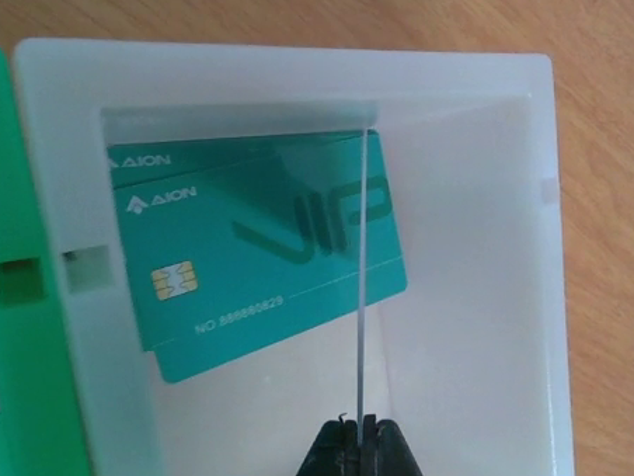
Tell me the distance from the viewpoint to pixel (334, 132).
17.2 centimeters.
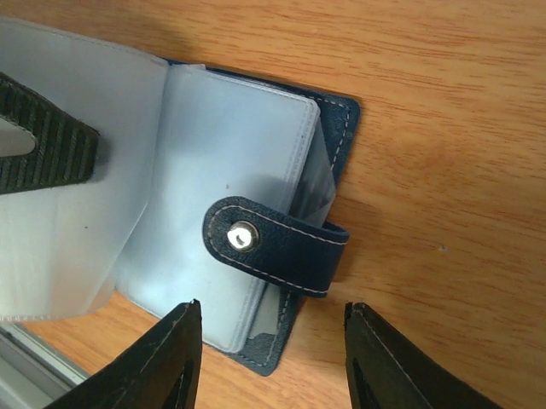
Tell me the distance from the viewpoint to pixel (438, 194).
10.2 centimeters.
